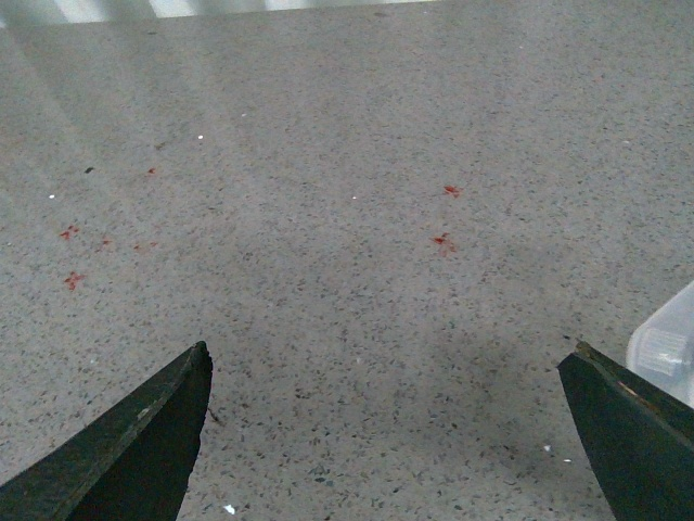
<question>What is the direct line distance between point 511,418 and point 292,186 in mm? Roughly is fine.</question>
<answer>roughly 216 mm</answer>
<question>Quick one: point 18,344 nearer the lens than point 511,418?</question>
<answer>no</answer>
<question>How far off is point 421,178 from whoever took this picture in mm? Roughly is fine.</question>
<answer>roughly 310 mm</answer>
